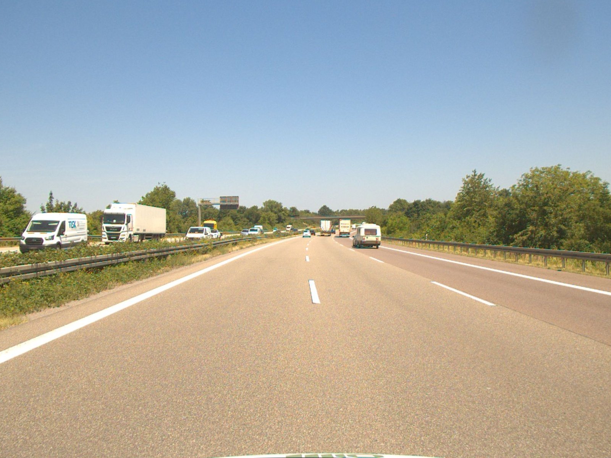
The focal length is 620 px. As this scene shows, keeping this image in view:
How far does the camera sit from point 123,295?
14307 millimetres

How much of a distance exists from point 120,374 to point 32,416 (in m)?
1.44

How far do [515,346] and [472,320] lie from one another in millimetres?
2382

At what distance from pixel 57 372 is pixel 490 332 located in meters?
6.23

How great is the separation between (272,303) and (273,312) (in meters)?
1.35

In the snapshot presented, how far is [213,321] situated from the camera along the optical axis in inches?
403

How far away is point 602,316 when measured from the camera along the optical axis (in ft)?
37.2

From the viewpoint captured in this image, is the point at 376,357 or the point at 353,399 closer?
the point at 353,399

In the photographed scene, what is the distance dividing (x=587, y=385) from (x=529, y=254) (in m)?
32.9

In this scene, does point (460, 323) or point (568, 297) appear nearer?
point (460, 323)

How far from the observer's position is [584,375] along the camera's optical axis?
6649mm

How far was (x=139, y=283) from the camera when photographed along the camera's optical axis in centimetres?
1815

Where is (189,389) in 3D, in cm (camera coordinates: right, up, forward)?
(-111, -147, 594)

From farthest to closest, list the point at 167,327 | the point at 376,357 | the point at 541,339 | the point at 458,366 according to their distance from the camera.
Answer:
1. the point at 167,327
2. the point at 541,339
3. the point at 376,357
4. the point at 458,366

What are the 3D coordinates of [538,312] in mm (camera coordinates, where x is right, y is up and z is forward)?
(4504, -1536, 11964)

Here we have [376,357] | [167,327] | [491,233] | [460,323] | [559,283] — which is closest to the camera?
[376,357]

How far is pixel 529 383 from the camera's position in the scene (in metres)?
6.40

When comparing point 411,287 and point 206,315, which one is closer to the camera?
point 206,315

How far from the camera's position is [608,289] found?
16819 mm

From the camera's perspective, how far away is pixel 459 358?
7.44m

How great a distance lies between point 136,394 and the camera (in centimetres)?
575

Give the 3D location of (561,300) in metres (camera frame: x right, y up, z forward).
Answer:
(5.84, -1.55, 14.12)

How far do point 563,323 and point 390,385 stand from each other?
18.2ft
